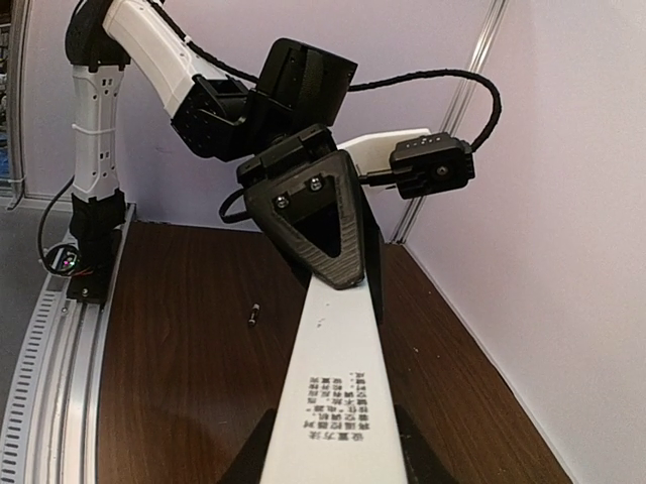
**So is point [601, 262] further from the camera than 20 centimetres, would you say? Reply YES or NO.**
YES

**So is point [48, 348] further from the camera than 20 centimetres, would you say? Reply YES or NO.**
YES

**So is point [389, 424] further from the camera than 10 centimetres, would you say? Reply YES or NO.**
NO

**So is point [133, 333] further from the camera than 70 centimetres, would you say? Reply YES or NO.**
NO

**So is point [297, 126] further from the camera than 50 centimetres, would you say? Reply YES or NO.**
NO

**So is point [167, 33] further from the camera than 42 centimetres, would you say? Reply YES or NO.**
NO

